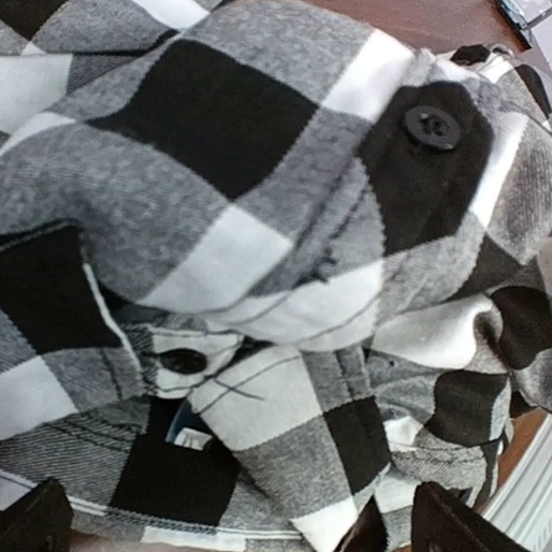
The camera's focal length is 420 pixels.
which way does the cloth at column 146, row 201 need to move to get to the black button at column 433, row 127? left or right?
right

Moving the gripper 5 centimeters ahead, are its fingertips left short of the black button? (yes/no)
no

